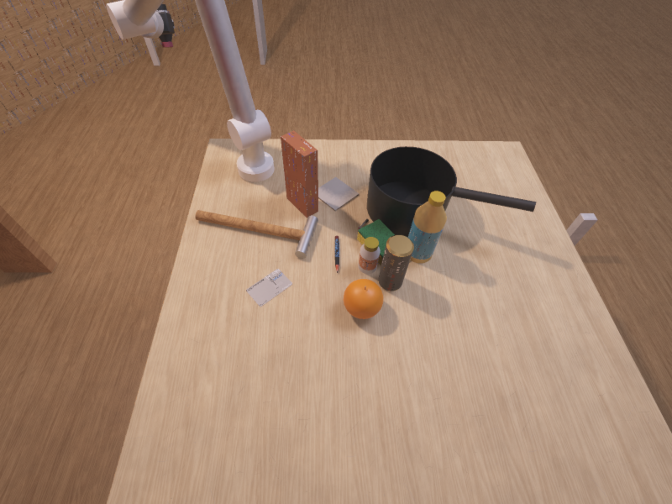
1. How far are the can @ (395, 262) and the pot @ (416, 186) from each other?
around 14.1 inches
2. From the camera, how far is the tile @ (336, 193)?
around 38.1 inches
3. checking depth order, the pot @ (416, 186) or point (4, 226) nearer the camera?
the pot @ (416, 186)
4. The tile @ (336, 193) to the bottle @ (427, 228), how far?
around 11.9 inches
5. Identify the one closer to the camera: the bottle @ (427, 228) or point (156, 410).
point (156, 410)
